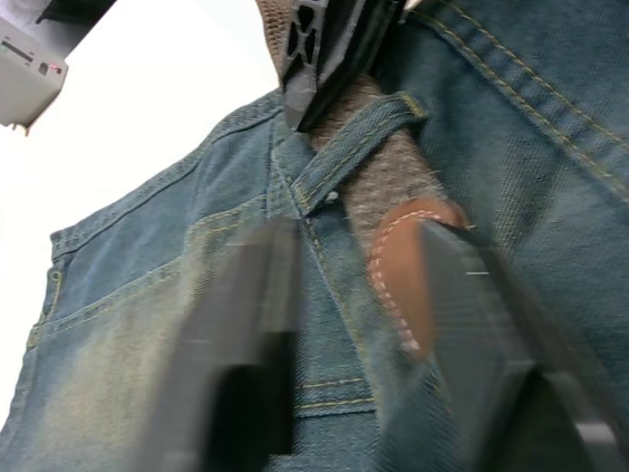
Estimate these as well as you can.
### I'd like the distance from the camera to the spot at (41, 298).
around 13.2 inches

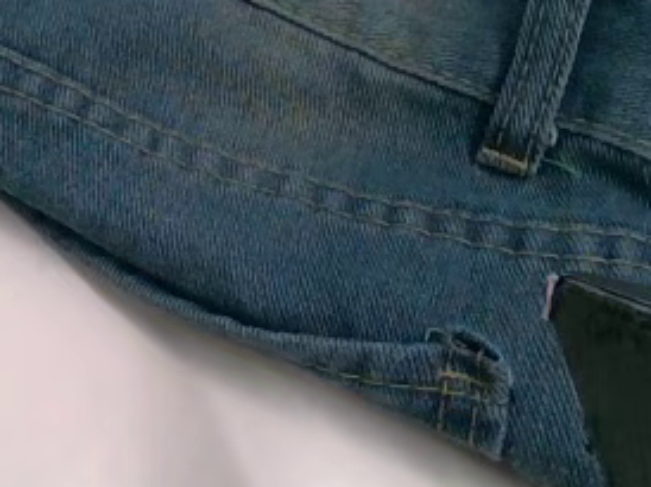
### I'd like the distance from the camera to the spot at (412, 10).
around 9.3 inches

